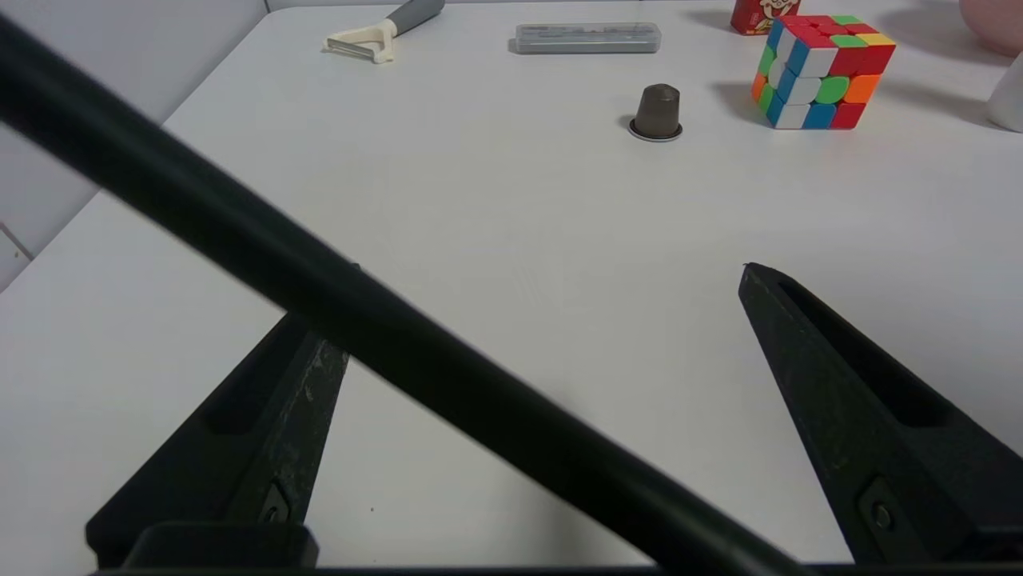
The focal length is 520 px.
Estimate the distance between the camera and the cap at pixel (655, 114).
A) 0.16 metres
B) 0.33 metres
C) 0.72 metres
B
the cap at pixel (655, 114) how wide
0.03 metres.
